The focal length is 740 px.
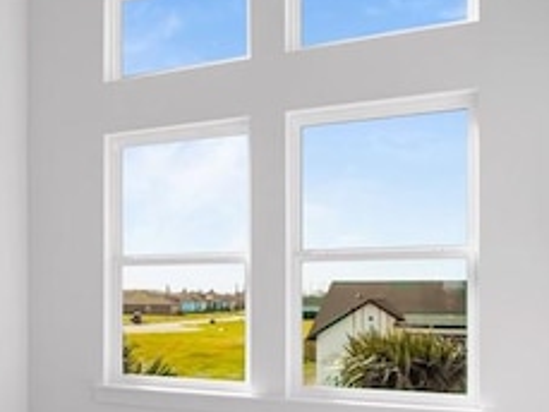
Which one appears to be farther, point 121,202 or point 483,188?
point 121,202

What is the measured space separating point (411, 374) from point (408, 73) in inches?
50.6

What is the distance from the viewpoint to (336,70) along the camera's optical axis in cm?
354

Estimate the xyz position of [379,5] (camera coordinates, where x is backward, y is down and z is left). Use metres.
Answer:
(-3.62, -0.86, -0.41)

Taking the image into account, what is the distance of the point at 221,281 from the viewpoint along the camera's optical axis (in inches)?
147

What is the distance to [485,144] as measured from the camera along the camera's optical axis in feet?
10.9

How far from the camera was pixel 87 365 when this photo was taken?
370 cm

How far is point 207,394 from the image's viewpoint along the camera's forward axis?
11.6 feet

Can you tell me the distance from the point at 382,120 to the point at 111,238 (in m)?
1.42

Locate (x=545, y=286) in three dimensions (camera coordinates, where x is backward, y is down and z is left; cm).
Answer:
(-319, 33, -99)

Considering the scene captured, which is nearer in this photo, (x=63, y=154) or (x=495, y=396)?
(x=495, y=396)

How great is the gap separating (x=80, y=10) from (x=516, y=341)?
2604 mm

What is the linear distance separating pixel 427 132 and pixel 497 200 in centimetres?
44

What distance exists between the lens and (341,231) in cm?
356

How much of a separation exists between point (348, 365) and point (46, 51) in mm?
2249

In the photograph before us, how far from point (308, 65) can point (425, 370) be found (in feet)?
4.74

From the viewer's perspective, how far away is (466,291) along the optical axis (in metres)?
3.38

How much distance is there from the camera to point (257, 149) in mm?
3615

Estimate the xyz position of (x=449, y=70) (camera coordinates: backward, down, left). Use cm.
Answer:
(-340, -53, -66)

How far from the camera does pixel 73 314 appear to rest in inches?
148
